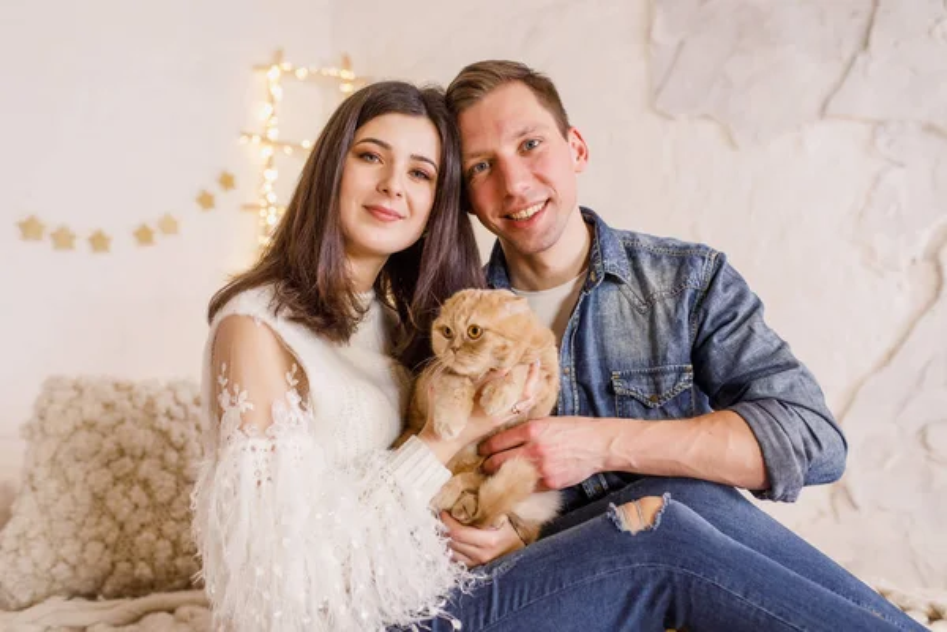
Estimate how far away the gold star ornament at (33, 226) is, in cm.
252.3
